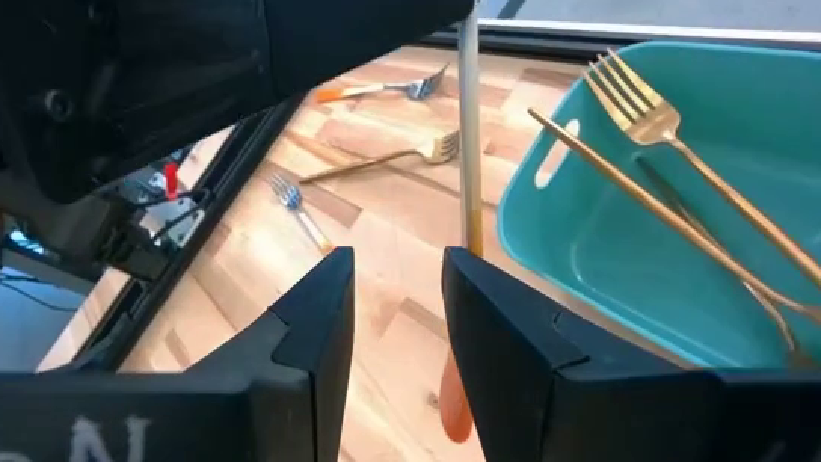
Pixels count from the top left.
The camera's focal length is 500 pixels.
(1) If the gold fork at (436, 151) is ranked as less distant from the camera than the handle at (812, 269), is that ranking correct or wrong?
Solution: wrong
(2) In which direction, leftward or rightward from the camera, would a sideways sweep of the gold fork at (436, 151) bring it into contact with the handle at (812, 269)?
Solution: rightward
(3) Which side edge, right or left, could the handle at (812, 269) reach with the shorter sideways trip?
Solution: right
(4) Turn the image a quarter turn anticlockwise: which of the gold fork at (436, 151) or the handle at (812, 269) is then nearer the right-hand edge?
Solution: the handle
